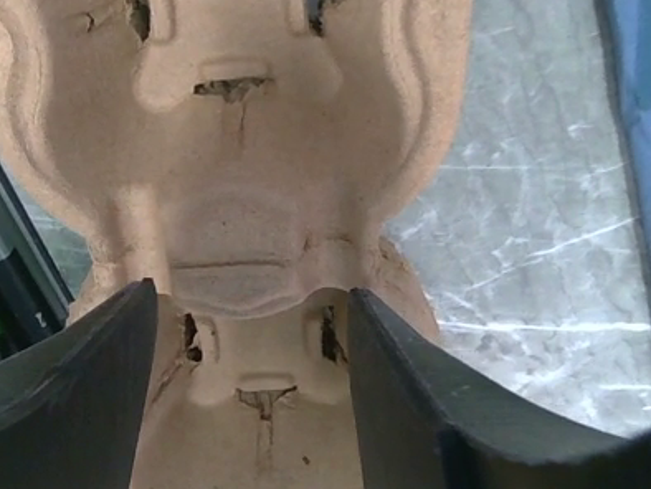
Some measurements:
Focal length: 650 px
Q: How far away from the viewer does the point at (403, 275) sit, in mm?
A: 169 mm
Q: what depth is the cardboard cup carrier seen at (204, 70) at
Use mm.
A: 170 mm
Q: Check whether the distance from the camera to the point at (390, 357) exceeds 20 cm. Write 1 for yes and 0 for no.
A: 0
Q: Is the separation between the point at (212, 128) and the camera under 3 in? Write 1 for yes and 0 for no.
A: 0
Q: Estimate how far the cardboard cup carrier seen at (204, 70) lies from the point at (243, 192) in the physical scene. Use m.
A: 0.041 m
